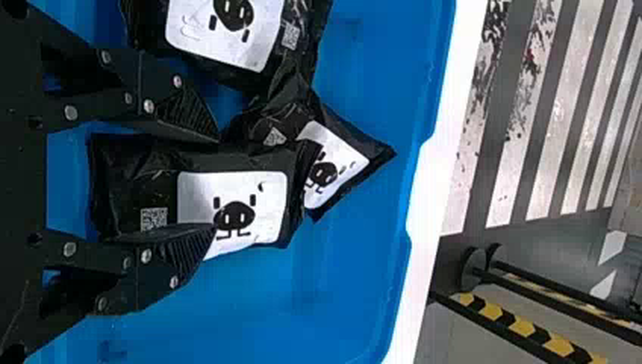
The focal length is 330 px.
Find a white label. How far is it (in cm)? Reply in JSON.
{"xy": [223, 29], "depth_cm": 17.6}
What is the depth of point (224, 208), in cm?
18.7
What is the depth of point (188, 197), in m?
0.176
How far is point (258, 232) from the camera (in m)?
0.206
